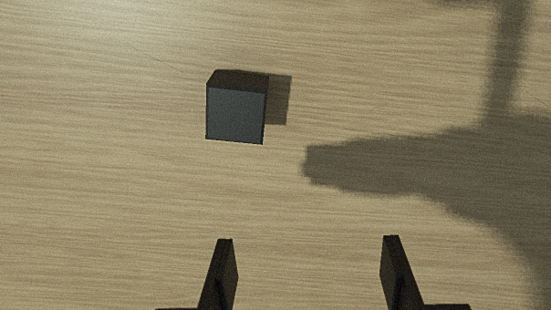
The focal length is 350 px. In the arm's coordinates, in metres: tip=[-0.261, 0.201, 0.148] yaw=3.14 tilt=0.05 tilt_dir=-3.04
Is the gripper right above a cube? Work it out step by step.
Cube: at (236, 107)
Where the gripper would land: (297, 154)
Gap right in the picture ≈ -0.028 m
Gap up in the picture ≈ 0.042 m
Picture right, in the arm's axes = (cos(yaw), sin(yaw)) = (cos(3.14), sin(3.14)) = (-1.000, 0.002)
Picture up, in the arm's axes = (-sin(yaw), cos(yaw)) = (-0.002, -1.000)
Move = gap right × picture right + gap up × picture up = -0.028 × (-1.000, 0.002) + 0.042 × (-0.002, -1.000) = (0.028, -0.042) m
Goal = tip + move = (-0.261, 0.201) + (0.028, -0.042) = (-0.233, 0.159) m
Distance to move = √(0.028² + (-0.042)²) = 0.050 m
Lined up (within 0.02 m)? 0.050 ≥ 0.02, so no
